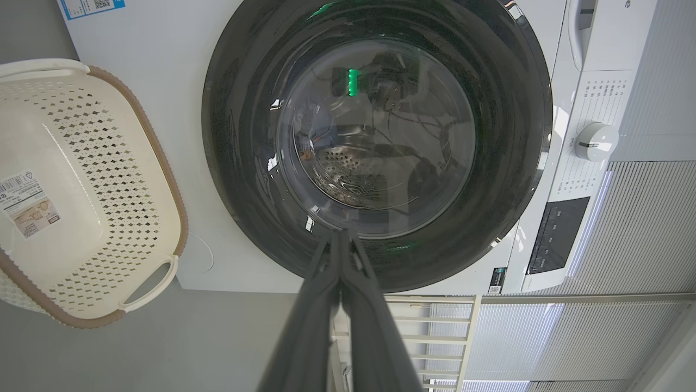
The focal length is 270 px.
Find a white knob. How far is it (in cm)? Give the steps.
Location: (595, 141)
Edge pixels: (590, 160), (602, 123)
Size in pixels = √((602 - 590)² + (160 - 123)²) = 39 px
Actual size ≈ 4.8 cm
Distance = focal length · actual size / size in pixels = 270 · 4.8 / 39 = 33.2 cm
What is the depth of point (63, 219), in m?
0.364
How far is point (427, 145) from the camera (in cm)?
38.5
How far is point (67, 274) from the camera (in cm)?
35.5
